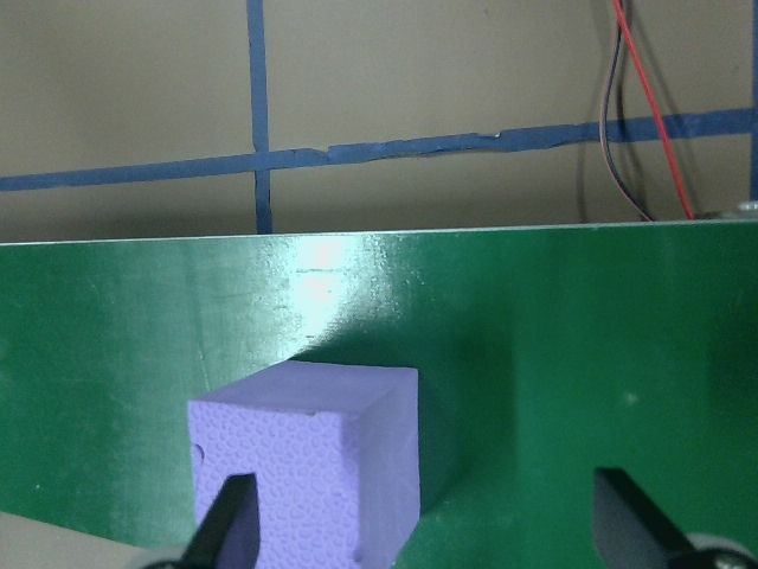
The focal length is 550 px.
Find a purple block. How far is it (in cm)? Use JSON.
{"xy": [325, 433], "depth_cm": 17.1}
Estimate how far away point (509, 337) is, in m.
0.198
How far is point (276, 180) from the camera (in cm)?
30.6
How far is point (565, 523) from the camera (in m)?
0.195
